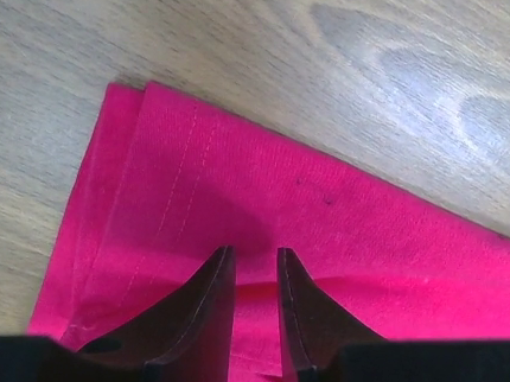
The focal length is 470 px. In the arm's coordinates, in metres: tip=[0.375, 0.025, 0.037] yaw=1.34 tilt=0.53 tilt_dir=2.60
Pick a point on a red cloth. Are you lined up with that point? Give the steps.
Red cloth: at (180, 180)
Spot straight below the gripper: (247, 233)
Error right in the image: about -0.022 m
Error up in the image: about 0.020 m
Image right, in the arm's axes = (cos(yaw), sin(yaw)) = (cos(1.34), sin(1.34)) = (0.229, 0.973)
Image up, in the arm's axes = (-sin(yaw), cos(yaw)) = (-0.973, 0.229)
Move = error right * image right + error up * image up = -0.022 * (0.229, 0.973) + 0.020 * (-0.973, 0.229) = (-0.024, -0.017) m
Goal = tip + move = (0.375, 0.025) + (-0.024, -0.017) = (0.351, 0.008) m
Length of the move = sqrt((-0.024)^2 + (-0.017)^2) = 0.029 m
Lined up (within 0.02 m)? 0.029 >= 0.02, so no
